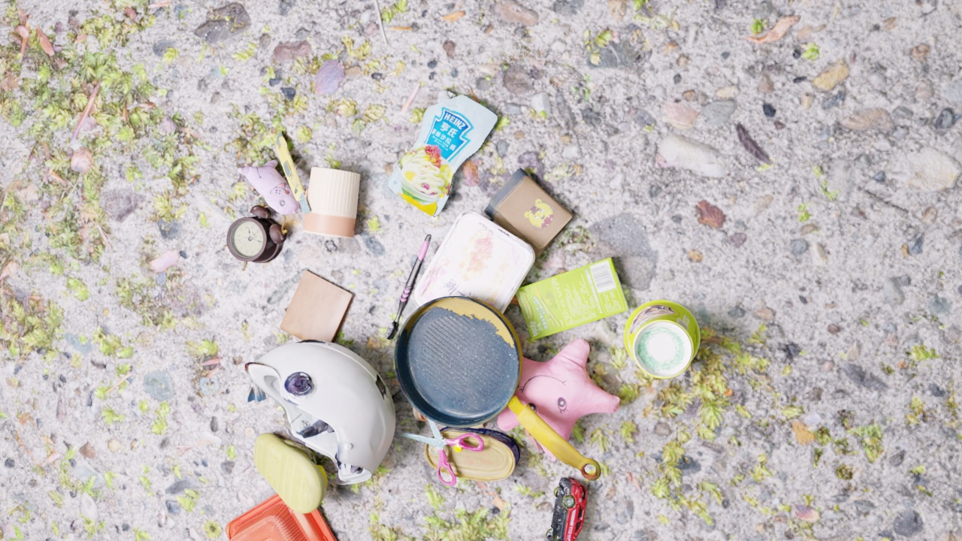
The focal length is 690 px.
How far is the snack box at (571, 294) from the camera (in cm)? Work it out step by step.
Edge pixels: (522, 314), (620, 281)
True span ≈ 15.8 cm
Span in the image = √((620 − 522)² + (314 − 281)²) = 103 px
Depth = focal length × true span ÷ span in the image = 690 × 15.8 ÷ 103 = 105.8 cm
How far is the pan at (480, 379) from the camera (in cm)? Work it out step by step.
Edge pixels: (475, 298), (587, 479)
True span ≈ 30.9 cm
Span in the image = √((587 − 475)² + (479 − 298)²) = 213 px
Depth = focal length × true span ÷ span in the image = 690 × 30.9 ÷ 213 = 100.1 cm
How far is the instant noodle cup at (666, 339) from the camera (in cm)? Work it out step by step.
Edge pixels: (661, 299), (661, 378)
True span ≈ 11.2 cm
Span in the image = 378 − 299 = 79 px
Depth = focal length × true span ÷ span in the image = 690 × 11.2 ÷ 79 = 97.8 cm
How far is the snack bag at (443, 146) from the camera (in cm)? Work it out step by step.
Edge pixels: (471, 98), (406, 201)
True span ≈ 19.4 cm
Span in the image = √((471 − 406)² + (201 − 98)²) = 122 px
Depth = focal length × true span ÷ span in the image = 690 × 19.4 ÷ 122 = 109.7 cm
